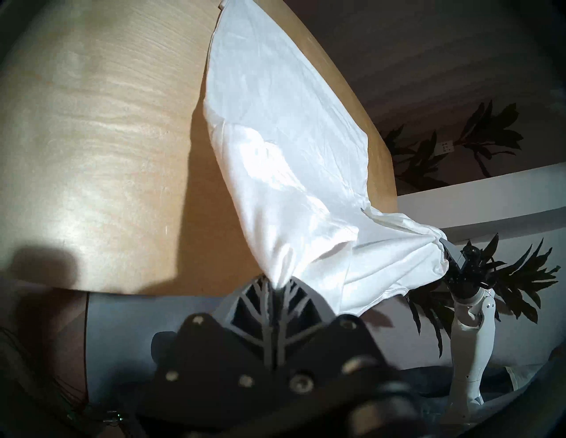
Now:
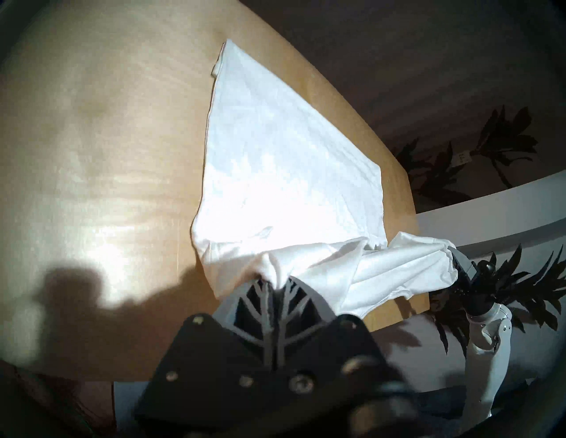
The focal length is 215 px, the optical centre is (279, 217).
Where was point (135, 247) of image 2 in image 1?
[119, 147]
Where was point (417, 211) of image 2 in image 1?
[398, 194]
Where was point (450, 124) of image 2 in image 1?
[437, 113]
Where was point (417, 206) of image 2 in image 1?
[398, 190]
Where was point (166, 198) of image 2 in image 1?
[156, 107]
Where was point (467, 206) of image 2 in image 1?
[447, 190]
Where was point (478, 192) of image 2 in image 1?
[458, 181]
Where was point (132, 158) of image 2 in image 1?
[127, 64]
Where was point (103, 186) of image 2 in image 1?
[95, 84]
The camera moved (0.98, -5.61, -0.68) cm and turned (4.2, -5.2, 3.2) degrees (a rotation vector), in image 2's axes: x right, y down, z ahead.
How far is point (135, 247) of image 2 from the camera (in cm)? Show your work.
Match in image 1: (119, 147)
Lens distortion: too large to triangulate
Estimated depth ≈ 15.8 cm
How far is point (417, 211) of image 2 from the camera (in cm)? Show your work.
Match in image 1: (398, 194)
Lens distortion: too large to triangulate
Estimated depth ≈ 138.8 cm
